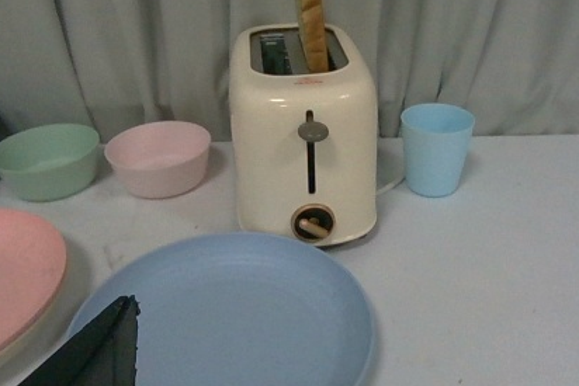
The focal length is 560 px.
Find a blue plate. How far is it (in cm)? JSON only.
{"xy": [256, 324], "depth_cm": 44.4}
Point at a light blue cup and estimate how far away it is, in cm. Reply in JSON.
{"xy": [436, 160], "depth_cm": 58.0}
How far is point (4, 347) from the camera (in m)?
0.391
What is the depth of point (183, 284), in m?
0.482
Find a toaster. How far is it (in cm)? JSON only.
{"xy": [305, 128], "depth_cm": 44.8}
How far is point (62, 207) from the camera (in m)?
0.608
